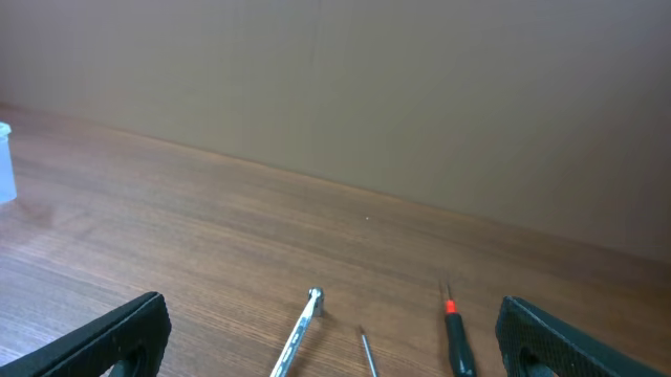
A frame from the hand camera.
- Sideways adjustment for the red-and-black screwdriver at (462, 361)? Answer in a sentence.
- For the fingers to line up with the red-and-black screwdriver at (462, 361), the hand should shift 0.116 m to the right.
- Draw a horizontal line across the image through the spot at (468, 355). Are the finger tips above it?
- Yes.
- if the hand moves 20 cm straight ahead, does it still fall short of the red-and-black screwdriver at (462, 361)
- no
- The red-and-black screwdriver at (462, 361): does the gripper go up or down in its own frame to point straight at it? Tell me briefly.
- It's down in the gripper's frame.
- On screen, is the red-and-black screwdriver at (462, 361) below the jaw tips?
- Yes.
